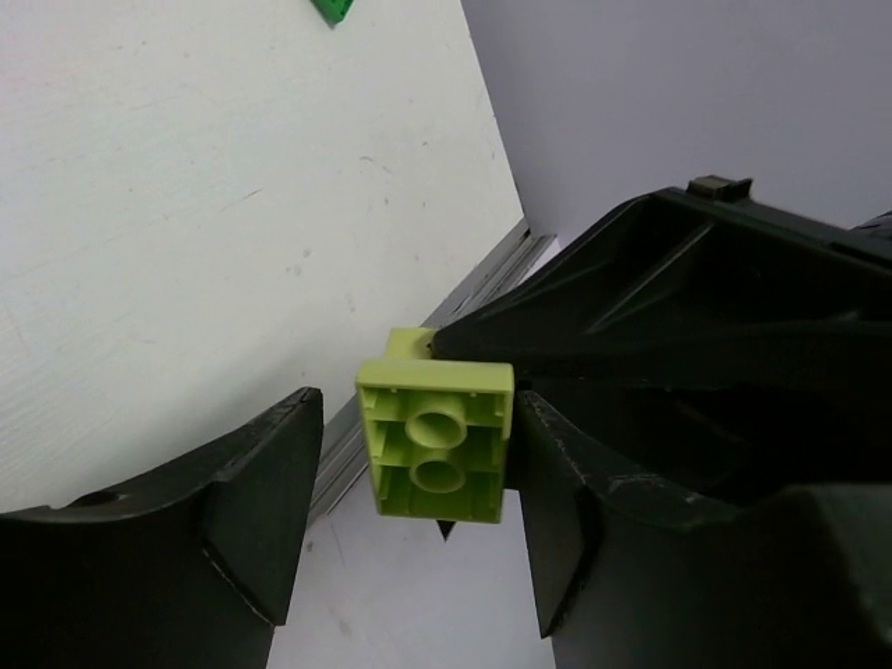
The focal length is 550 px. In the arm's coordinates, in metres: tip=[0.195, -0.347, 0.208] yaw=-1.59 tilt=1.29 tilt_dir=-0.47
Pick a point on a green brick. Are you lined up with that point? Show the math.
Green brick: pixel (435, 414)
Spot straight below the gripper: (85, 411)
Error right in the image ~ -0.020 m (measured in the arm's xy plane; from this camera angle, the point appears right of the landing spot)
Error up in the image ~ -0.004 m
Image right, in the arm's axes = (cos(yaw), sin(yaw)) = (cos(-1.59), sin(-1.59)) = (-0.019, -1.000)
Image up, in the arm's axes = (-sin(yaw), cos(yaw)) = (1.000, -0.019)
Move = error right * image right + error up * image up = -0.020 * (-0.019, -1.000) + (-0.004) * (1.000, -0.019) = (-0.004, 0.020) m
Target = tip + move = (0.195, -0.347) + (-0.004, 0.020) = (0.191, -0.327) m
Distance to move = sqrt((-0.004)**2 + 0.020**2) = 0.02040 m
Lined up (within 0.02 m)? 0.02040 >= 0.02, so no
